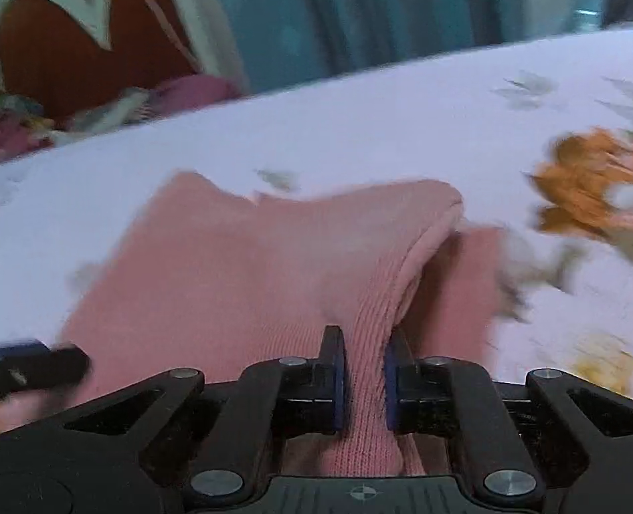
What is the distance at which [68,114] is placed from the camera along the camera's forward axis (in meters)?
1.737

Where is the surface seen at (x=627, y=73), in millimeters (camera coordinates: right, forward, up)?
(277, 362, 162)

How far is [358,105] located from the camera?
47.7cm

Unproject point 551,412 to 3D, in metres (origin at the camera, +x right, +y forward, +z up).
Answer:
(0.039, 0.075, -0.027)

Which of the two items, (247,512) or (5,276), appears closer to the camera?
(247,512)

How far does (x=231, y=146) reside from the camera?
1.668 ft

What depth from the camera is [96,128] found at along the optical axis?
143.4 cm

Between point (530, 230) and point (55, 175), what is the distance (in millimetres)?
620

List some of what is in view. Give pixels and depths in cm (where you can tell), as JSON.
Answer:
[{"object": "pink garment", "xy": [264, 263]}, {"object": "floral bedsheet", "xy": [431, 104], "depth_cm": 43.0}]

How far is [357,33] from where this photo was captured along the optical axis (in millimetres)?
1270

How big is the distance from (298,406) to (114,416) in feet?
0.113

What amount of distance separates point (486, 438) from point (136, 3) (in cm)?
168.1

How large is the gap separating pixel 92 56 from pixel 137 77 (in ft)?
0.684

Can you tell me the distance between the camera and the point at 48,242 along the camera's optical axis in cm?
48.6

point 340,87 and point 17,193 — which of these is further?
point 17,193

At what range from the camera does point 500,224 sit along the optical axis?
30.5 centimetres

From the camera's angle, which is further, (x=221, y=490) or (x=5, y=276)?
(x=5, y=276)

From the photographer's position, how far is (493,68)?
1.432 feet
